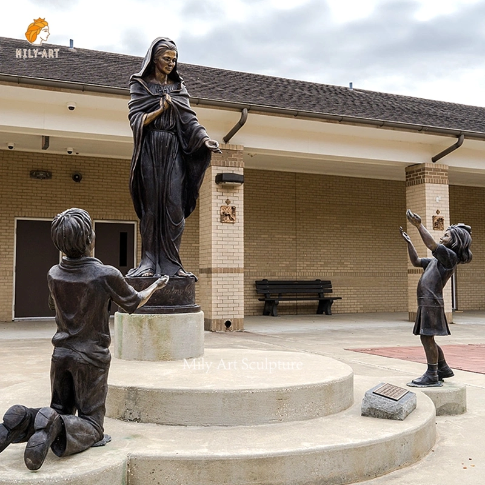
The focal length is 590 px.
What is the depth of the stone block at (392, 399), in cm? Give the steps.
Edges: (362, 398), (416, 404)
True size ≈ 36.3 cm
Size in the image = √((416 - 362)² + (404 - 398)²) = 54 px
Depth = focal length · true size / size in the image = 590 · 36.3 / 54 = 396.6 cm
